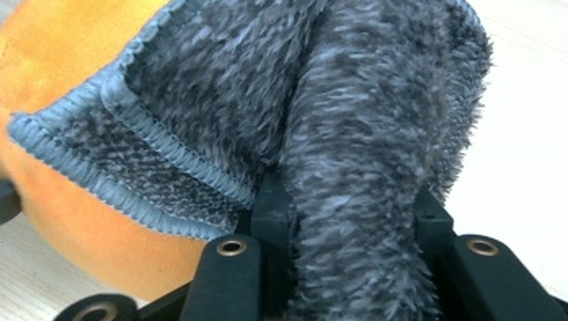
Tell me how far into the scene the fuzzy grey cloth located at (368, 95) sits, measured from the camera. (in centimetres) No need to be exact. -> 8 cm
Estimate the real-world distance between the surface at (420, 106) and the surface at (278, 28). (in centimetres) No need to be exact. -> 4 cm
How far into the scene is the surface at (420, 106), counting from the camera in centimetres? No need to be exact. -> 8 cm
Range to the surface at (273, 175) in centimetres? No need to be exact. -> 9 cm
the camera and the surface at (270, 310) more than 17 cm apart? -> nope
